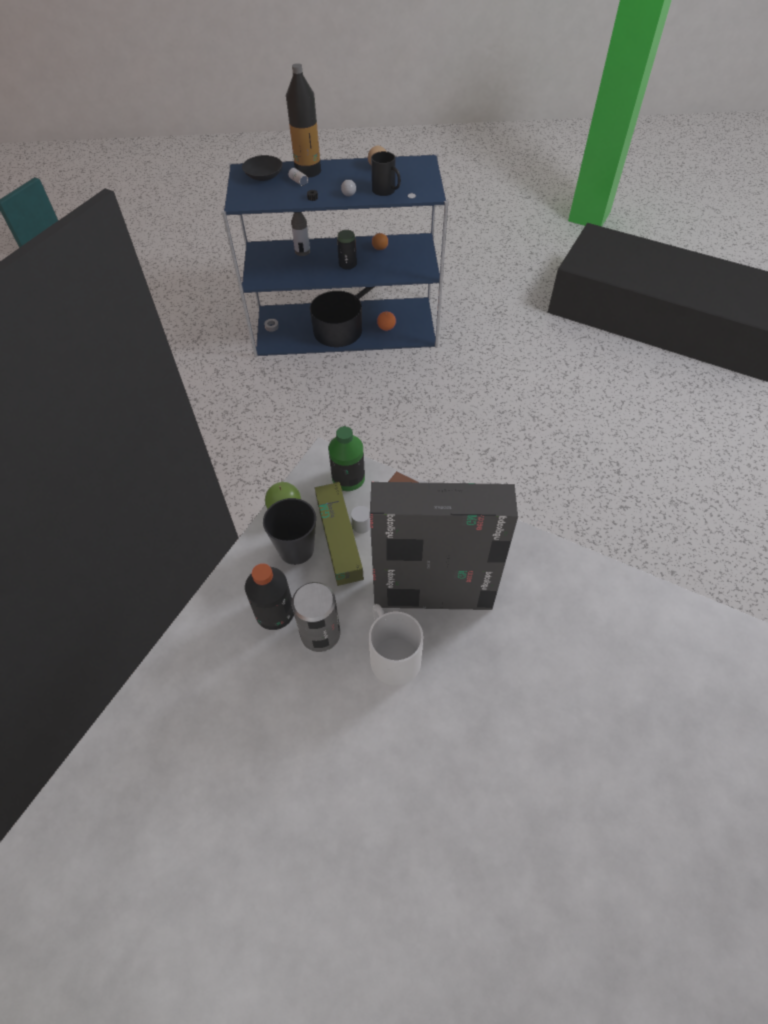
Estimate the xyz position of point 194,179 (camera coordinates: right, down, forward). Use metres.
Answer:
(-0.951, -1.668, 3.281)

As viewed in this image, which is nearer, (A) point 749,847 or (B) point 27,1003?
(B) point 27,1003

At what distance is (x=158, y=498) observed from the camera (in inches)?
60.31

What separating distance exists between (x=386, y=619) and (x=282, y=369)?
5.559 ft

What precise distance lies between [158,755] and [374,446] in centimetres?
145.6

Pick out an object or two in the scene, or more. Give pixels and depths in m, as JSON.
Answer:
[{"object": "can", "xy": [316, 616], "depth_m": 0.962}, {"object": "bottle", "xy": [347, 459], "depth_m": 1.168}]

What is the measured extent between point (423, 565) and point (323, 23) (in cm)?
329.6

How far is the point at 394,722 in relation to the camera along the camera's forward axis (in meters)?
0.993

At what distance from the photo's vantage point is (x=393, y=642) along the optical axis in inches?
41.86

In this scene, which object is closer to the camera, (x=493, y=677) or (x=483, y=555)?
(x=483, y=555)

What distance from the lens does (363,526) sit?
117.1cm

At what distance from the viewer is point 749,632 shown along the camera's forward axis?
1.070 meters

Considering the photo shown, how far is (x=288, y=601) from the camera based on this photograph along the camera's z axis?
1046 mm

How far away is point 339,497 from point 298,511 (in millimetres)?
88

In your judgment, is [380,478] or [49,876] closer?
[49,876]

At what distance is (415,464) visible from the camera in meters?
2.220

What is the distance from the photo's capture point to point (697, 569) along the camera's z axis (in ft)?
6.480

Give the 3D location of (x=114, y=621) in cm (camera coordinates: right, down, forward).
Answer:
(-64.5, 26.2, 156.6)
